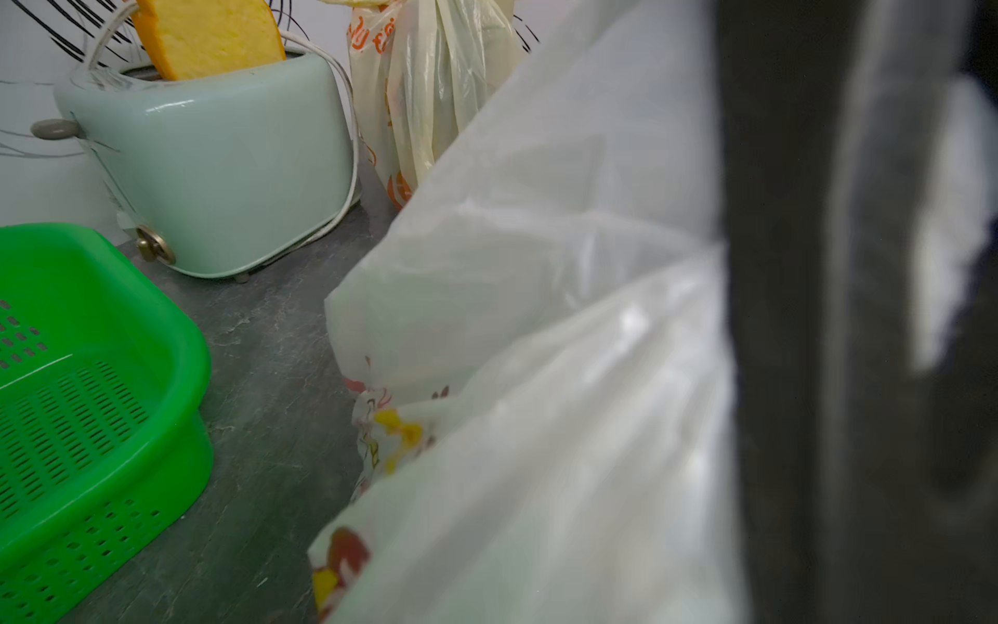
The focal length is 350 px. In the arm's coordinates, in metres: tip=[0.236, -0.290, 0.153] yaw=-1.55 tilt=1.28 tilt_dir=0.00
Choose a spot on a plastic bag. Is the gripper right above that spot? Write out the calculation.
Plastic bag: pixel (517, 499)
Where the gripper would land: (478, 613)
Gap right in the image ≈ 0.002 m
Gap up in the image ≈ -0.008 m (as if seen from straight overhead; perspective puts the point's pixel above the landing spot)
Image right, in the arm's axes = (cos(yaw), sin(yaw)) = (cos(-1.55), sin(-1.55)) = (0.021, -1.000)
Image up, in the arm's axes = (-sin(yaw), cos(yaw)) = (1.000, 0.021)
Move = gap right × image right + gap up × image up = 0.002 × (0.021, -1.000) + (-0.008) × (1.000, 0.021) = (-0.008, -0.002) m
New position = tip + move = (0.236, -0.290) + (-0.008, -0.002) = (0.228, -0.292) m
Length of the move = √((-0.008)² + (-0.002)²) = 0.008 m
Lined up (within 0.02 m)? 0.008 < 0.02, so yes
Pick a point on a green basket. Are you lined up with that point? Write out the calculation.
Green basket: pixel (88, 302)
Where the gripper would land: (478, 613)
Gap right in the image ≈ -0.324 m
Gap up in the image ≈ 0.178 m
Image right, in the arm's axes = (cos(yaw), sin(yaw)) = (cos(-1.55), sin(-1.55)) = (0.021, -1.000)
Image up, in the arm's axes = (-sin(yaw), cos(yaw)) = (1.000, 0.021)
Move = gap right × image right + gap up × image up = -0.324 × (0.021, -1.000) + 0.178 × (1.000, 0.021) = (0.171, 0.328) m
New position = tip + move = (0.236, -0.290) + (0.171, 0.328) = (0.407, 0.038) m
Length of the move = √(0.171² + 0.328²) = 0.370 m
Lined up (within 0.02 m)? 0.370 ≥ 0.02, so no
